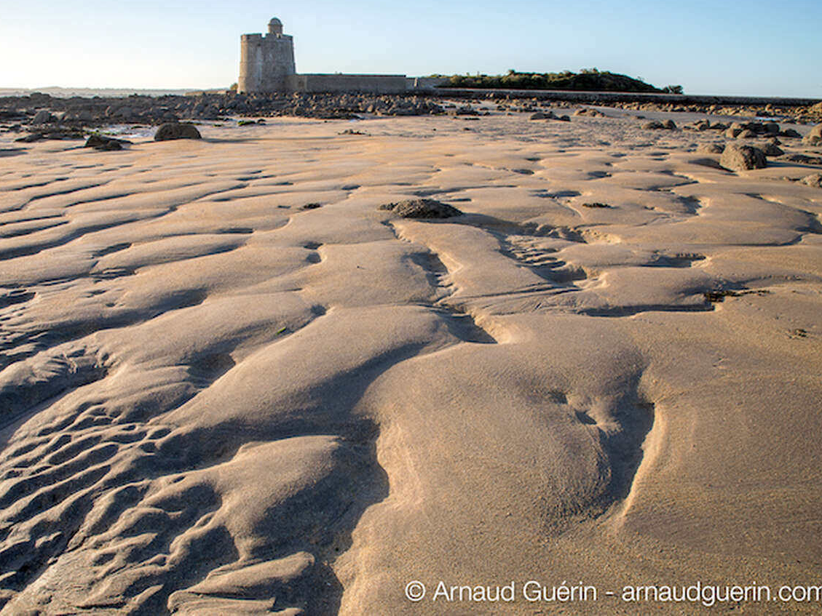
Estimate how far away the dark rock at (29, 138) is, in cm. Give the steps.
Edge pixels: (15, 140), (44, 135)
Physical size: about 36.1 cm
Size in the image = sqrt((44 - 15)^2 + (140 - 135)^2) = 29 px
Focal length: about 570 px
Depth = focal length * physical size / size in the image = 570 * 36.1 / 29 = 709.6 cm
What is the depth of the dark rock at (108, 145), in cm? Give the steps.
Edge pixels: (94, 146), (122, 146)
Physical size: about 29.3 cm
Size in the image = 122 - 94 = 28 px
Depth = focal length * physical size / size in the image = 570 * 29.3 / 28 = 596.5 cm
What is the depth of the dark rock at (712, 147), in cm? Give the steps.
Edge pixels: (696, 148), (724, 148)
Physical size: about 26.1 cm
Size in the image = 724 - 696 = 28 px
Depth = focal length * physical size / size in the image = 570 * 26.1 / 28 = 531.3 cm
